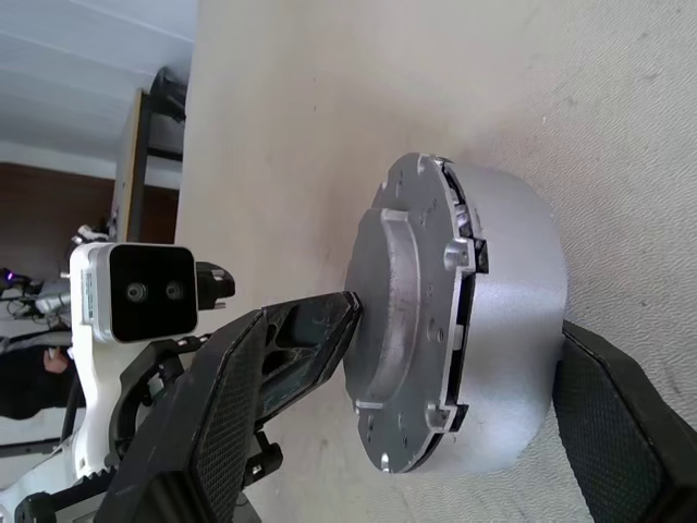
Q: Please identify which of the spot at <658, 404> and the spot at <611, 191> is nearest the camera.
A: spot at <658, 404>
Q: What's the depth to the spot at <485, 226> in mm? No need to be exact.
A: 91
Q: How far away from the viewer does the spot at <245, 420> sit in mm? No need to be exact.
A: 83
Q: Depth reading at the spot at <303, 500> in mm? No need to be exact.
A: 246
Q: What's the depth to the spot at <355, 184> in mm? No need to be exact.
A: 224
Q: Report the depth value at the spot at <512, 16>. Give it in mm. No need to be exact.
A: 149
Q: what is distance between the spot at <658, 404> and the spot at <611, 191>
Give it in mm. No need to be exact.
A: 69
